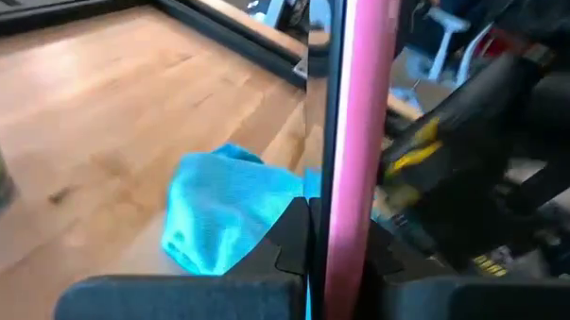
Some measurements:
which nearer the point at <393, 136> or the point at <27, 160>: the point at <27, 160>
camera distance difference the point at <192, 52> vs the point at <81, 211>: 23.8 centimetres
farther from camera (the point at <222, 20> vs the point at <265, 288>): the point at <222, 20>
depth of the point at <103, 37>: 43.3 centimetres
